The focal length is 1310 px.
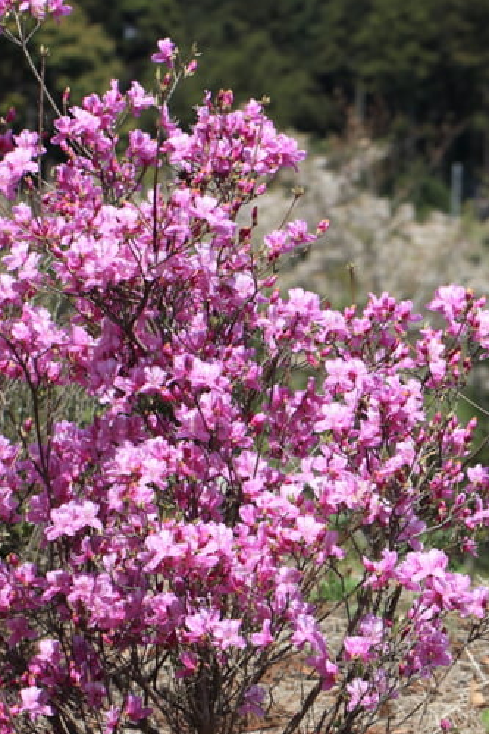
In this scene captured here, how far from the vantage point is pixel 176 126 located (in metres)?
2.92

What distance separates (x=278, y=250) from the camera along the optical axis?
2876 mm

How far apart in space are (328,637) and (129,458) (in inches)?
90.8

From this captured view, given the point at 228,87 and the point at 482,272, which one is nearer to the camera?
the point at 228,87

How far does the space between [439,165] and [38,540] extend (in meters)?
53.8

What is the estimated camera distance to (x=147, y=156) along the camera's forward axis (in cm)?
287

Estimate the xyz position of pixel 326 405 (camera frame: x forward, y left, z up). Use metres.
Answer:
(2.71, -0.17, -0.08)

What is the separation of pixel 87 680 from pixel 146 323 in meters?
0.80

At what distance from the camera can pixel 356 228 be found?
19.5m

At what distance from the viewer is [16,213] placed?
8.92 feet

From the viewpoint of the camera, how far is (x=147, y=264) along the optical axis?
268 cm

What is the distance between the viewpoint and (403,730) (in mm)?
4270

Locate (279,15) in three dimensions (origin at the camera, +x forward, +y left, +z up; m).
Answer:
(68.34, -1.74, 17.74)

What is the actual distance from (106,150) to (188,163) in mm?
179

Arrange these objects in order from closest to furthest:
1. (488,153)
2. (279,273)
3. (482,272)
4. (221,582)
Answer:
(221,582), (279,273), (482,272), (488,153)

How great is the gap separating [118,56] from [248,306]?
157 feet

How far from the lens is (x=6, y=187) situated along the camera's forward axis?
281 centimetres

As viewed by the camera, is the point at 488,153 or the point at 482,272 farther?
the point at 488,153

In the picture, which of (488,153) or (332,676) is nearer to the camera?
(332,676)

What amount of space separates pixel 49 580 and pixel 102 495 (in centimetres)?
21

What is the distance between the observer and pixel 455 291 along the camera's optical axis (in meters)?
2.96

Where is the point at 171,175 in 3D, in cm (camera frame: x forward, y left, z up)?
(316, 18, 45)

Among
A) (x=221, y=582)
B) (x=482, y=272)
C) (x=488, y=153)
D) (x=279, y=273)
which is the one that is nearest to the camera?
(x=221, y=582)
